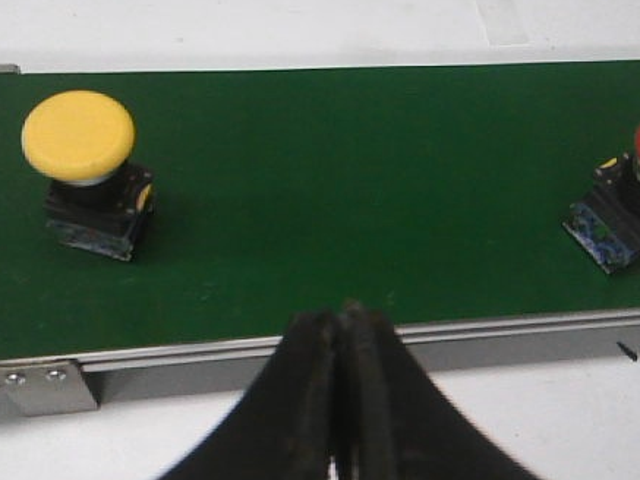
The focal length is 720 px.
Between the spot at pixel (47, 395) and the spot at pixel (220, 406), how far is it, in centimetres? Reply in plain English.
They're about 8.0 cm apart.

Depth of the spot at pixel (182, 291) from the viewer, in centimetres? Reply in plain English.
That's 31.3 cm.

Please determine whether the spot at pixel (278, 398) is closer to the camera than the spot at pixel (425, 299). Reply YES or NO.
YES

Of the spot at pixel (554, 21) and the spot at pixel (147, 255), which sits deeper in the scene? Reply in plain English.
That would be the spot at pixel (554, 21).

In three-dimensional space, how far apart are the spot at pixel (554, 21) and the spot at pixel (147, 255), in centimetres? Reply in plain English.
Approximately 35.5 cm.

